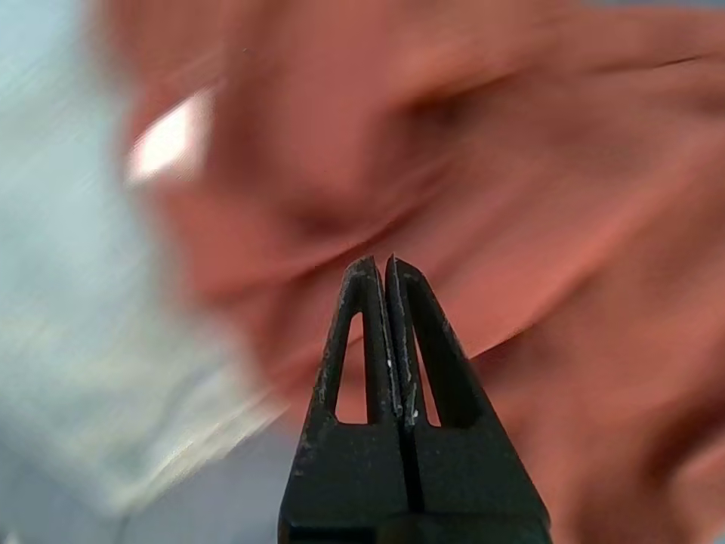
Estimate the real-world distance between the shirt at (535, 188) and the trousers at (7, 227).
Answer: 23.9cm.
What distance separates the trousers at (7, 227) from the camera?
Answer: 21.9cm.
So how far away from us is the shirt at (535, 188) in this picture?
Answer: 21.0cm.
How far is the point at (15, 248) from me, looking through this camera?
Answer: 22.2cm.
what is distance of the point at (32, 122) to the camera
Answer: 20.7cm.
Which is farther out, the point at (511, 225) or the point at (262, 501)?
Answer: The point at (262, 501).
